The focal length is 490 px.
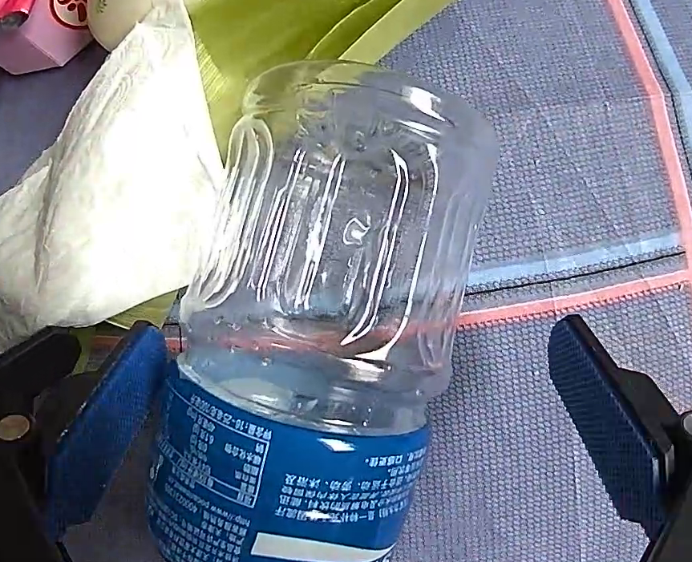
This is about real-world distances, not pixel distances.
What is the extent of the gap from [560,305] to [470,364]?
30mm

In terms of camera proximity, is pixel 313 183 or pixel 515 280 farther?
pixel 515 280

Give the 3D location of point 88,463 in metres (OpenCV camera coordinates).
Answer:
(-0.046, 0.035, 0.076)

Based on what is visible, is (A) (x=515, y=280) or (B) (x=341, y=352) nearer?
(B) (x=341, y=352)

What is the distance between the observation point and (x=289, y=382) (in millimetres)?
98

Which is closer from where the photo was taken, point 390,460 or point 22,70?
point 390,460

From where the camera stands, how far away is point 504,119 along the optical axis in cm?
13.7

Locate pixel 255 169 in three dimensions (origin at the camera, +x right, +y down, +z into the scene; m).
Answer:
(-0.021, -0.026, 0.112)

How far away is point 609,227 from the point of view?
4.98 inches

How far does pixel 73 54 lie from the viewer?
176 mm

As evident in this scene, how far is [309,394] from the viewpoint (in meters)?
0.097

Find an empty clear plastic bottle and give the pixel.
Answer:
(332, 283)

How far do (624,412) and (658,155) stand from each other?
0.089 m

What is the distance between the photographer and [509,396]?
0.424ft

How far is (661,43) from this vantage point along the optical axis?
0.125 meters

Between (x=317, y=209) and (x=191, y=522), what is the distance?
0.075m

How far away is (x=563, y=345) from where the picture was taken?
10.3cm

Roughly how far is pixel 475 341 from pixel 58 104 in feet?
0.636
